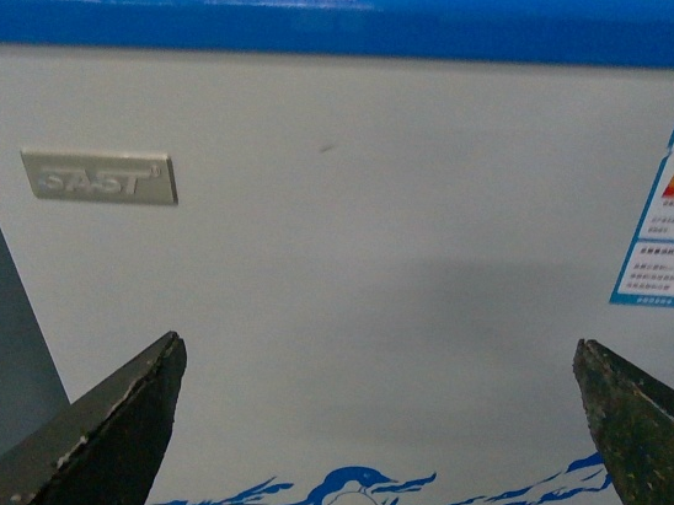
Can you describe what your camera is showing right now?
A pale grey appliance-like panel with a blue strip above it, a metallic badge on the left, part of a printed label on the right and blue decorative artwork at the bottom, with two dark, worn gripper fingers in the lower corners.
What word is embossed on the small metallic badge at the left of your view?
SAST
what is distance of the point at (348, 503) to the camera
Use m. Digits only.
0.346
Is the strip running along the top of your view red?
No, it's blue.
